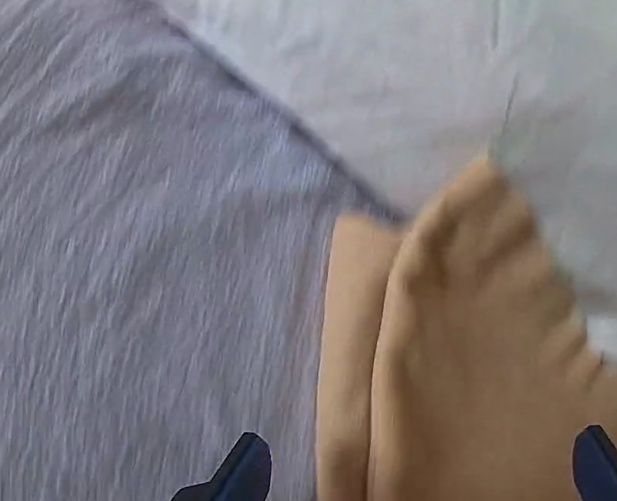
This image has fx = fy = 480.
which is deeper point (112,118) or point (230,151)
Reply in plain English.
The more distant is point (230,151).
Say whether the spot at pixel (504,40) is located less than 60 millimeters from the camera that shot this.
No
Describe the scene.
A folded piece of tan fabric lies at the lower right, over a greyish-purple cloth and a pale, whitish cloth. The edge between those two cloths runs diagonally across the upper part of the view. Two dark gripper tips are visible along the bottom.
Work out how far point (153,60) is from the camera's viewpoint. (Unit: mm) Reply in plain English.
Maybe 167 millimeters.
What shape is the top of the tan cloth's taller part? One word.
Pointed
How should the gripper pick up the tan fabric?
Gently pinch a raised fold.
